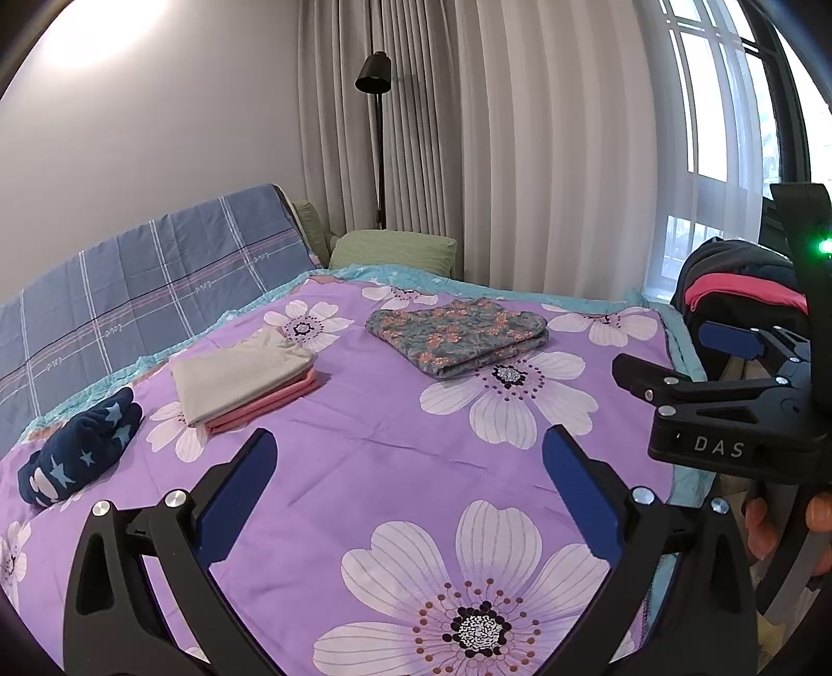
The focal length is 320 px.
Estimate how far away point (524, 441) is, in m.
0.32
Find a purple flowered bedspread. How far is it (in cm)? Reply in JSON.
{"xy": [411, 536], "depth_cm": 24.9}
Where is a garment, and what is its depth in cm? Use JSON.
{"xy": [449, 341], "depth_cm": 46.7}
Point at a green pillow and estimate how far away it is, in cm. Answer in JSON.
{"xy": [365, 247], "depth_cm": 119.4}
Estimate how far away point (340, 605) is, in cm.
19.1
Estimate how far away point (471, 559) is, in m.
0.23
